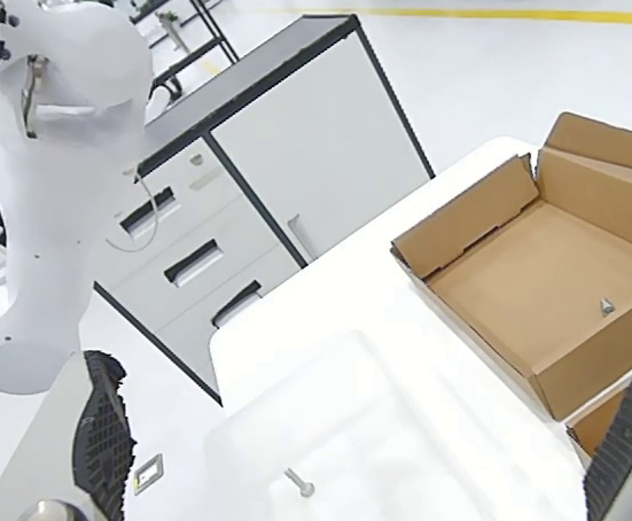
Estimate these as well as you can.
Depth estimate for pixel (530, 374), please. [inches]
17.0 in.
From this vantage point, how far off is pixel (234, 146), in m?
1.157 m.
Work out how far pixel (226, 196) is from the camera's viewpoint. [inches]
47.4 in.
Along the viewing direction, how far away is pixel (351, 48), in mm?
1126 mm.
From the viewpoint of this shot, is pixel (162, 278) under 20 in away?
No.
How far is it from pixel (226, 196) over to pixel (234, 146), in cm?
10.8 cm.
